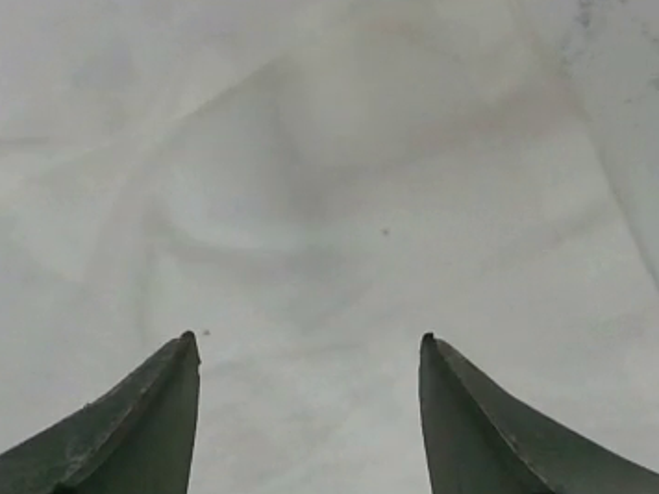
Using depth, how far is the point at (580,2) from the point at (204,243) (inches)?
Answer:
Straight line: 5.4 in.
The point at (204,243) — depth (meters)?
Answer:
0.228 m or so.
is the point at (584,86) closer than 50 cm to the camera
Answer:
Yes
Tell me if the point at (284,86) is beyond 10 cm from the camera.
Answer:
Yes
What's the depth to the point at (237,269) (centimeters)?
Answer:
Somewhere near 22.8 cm.
